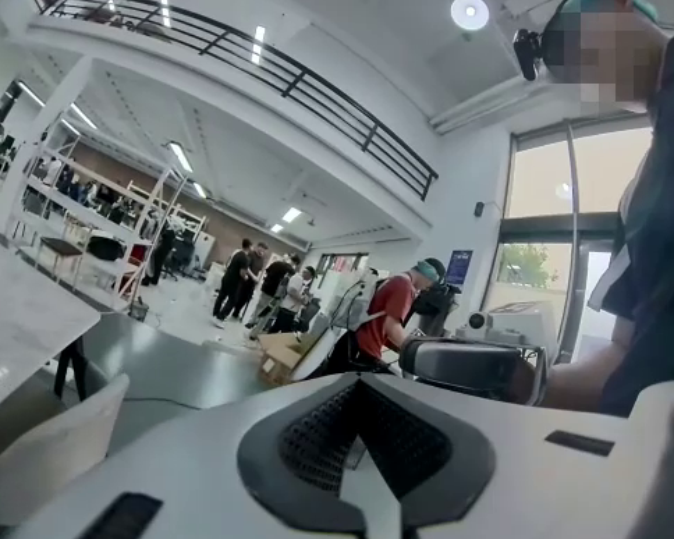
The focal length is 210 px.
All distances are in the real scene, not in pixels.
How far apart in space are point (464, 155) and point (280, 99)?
9.567ft

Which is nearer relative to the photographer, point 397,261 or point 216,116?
point 216,116

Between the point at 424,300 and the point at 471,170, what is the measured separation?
7.392 ft

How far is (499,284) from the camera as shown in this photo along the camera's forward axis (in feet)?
6.84

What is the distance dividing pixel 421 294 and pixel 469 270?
696 mm

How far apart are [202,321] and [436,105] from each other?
5.80 m

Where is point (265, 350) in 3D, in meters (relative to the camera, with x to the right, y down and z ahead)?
(-0.732, 0.815, 2.012)

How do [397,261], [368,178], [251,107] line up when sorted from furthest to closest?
1. [397,261]
2. [368,178]
3. [251,107]

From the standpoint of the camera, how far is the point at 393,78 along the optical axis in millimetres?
2907

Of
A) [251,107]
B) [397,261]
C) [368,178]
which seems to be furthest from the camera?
[397,261]

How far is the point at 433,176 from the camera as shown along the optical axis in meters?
3.27

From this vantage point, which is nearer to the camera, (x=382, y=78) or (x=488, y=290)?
(x=488, y=290)

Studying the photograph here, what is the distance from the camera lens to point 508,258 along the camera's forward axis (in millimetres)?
2084

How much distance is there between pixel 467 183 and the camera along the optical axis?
2.66 meters

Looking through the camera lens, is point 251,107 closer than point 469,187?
Yes

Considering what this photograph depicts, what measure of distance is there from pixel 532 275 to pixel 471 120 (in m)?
2.84

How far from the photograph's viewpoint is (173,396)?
1.11 m

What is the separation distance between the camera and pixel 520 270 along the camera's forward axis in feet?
6.28

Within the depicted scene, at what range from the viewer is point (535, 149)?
210.3 cm

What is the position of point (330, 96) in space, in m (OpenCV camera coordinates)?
(-0.127, -2.423, 2.463)

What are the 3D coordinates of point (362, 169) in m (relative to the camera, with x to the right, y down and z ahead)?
(0.308, -1.255, 2.456)

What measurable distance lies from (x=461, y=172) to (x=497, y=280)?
184.5cm

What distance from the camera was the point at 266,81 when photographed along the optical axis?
2.10 m
